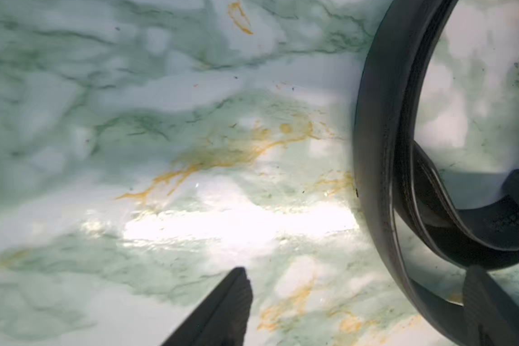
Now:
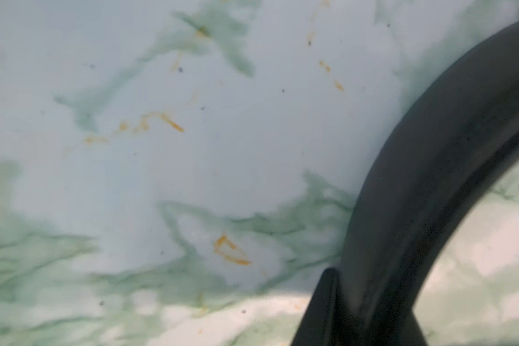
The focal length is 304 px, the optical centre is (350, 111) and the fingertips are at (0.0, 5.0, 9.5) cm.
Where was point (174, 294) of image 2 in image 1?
[183, 42]
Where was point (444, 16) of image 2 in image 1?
out of view
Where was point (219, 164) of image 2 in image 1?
out of view
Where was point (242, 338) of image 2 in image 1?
[228, 103]
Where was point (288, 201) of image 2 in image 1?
out of view
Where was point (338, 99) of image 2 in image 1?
out of view
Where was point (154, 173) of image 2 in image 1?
out of view
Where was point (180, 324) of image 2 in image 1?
[180, 72]
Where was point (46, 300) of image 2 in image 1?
[66, 7]
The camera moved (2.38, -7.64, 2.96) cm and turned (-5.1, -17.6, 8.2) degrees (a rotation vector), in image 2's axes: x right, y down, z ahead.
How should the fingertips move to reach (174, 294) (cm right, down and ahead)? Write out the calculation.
Same point in image 1: (183, 42)
Lens distortion: small
Corrected for the turn = (183, 42) rotated by (5.1, 17.6, -8.2) degrees = (279, 38)
Shift in y = 38 - 294 = -256 px
Pixels from centre = 38 - 111 = -73 px
Depth = (focal length * move down - pixels from centre * move ahead) / shift = (304 * (-7.64) - (-73) * 2.96) / (-256) = (-2322.56 - (-216.08)) / (-256) = -2106.48 / (-256) = 8.2 cm
Right of the camera: about -4.8 cm
Down from the camera: about 4.6 cm
Offset = (right, down, depth) - fingertips = (-4.8, 4.6, 8.2) - (0.0, 5.0, 9.5) = (-4.8, -0.4, -1.3) cm
Between the fingers? maybe
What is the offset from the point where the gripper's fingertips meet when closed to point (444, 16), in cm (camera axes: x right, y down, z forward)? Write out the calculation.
Same point in image 1: out of view, so can't triangulate
Depth: about 7.9 cm
Right of the camera: about 2.4 cm
Down from the camera: about -2.3 cm
Offset = (right, down, depth) - fingertips = (2.4, -2.3, 7.9) - (0.0, 5.0, 9.5) = (2.4, -7.3, -1.6) cm
Between the fingers? no
